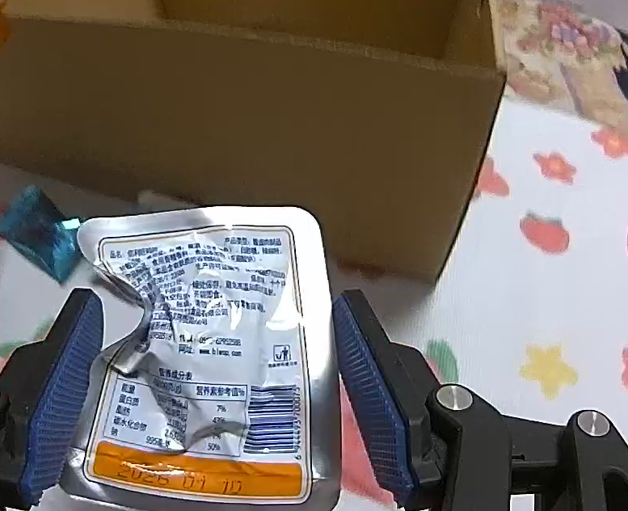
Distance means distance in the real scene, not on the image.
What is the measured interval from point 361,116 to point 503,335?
13.2cm

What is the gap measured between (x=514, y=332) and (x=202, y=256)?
182mm

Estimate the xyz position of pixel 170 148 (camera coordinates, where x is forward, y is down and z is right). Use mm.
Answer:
(233, -52, -70)

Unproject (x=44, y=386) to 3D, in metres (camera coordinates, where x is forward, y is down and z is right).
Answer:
(0.077, 0.025, -0.046)

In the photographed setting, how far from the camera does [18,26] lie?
19.3cm

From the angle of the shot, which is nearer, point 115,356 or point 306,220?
point 115,356

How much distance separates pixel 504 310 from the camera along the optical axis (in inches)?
9.74

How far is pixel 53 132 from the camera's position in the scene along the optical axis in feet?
0.819

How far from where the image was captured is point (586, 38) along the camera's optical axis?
3.521 ft

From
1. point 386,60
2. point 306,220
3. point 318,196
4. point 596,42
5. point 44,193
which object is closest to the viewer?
point 306,220

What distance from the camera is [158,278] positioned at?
0.367 feet

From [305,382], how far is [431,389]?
3.4 centimetres

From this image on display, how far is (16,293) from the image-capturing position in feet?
0.754

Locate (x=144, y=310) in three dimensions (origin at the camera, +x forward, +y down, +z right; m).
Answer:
(0.109, 0.013, -0.038)

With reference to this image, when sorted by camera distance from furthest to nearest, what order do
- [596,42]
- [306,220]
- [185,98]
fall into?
[596,42]
[185,98]
[306,220]

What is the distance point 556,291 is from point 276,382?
0.204m

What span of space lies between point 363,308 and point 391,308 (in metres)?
0.136

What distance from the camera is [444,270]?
0.262m

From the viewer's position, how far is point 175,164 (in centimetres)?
24.1

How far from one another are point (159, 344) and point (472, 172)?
0.144 meters

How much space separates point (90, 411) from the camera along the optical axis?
10.2 cm

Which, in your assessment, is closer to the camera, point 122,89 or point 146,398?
point 146,398

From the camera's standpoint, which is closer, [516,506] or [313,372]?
[313,372]
